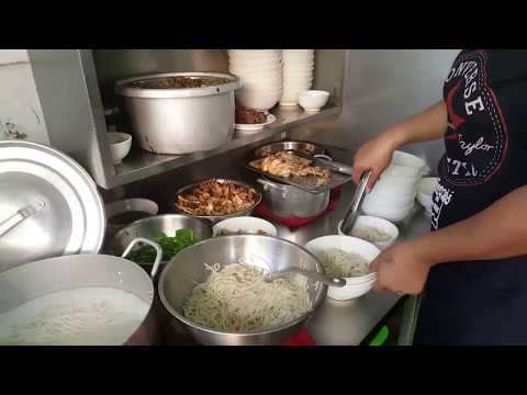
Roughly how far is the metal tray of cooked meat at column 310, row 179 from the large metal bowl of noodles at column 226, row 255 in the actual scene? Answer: 0.49 meters
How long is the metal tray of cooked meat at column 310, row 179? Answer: 0.34 meters
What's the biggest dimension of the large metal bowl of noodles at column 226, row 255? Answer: 0.40 meters
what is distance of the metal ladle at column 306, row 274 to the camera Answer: 1.08 meters
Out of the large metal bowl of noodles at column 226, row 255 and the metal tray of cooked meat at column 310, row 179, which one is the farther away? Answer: the metal tray of cooked meat
